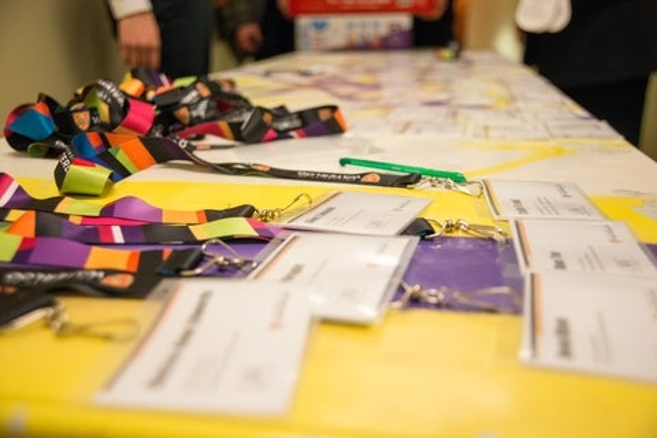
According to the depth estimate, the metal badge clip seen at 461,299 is 50.3 cm from the camera.
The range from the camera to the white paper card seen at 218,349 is 44.7 cm.
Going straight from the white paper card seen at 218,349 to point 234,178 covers 27.7 cm.
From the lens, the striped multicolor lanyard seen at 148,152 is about 74.2 cm away.
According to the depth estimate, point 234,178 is 71.1 cm from the camera.
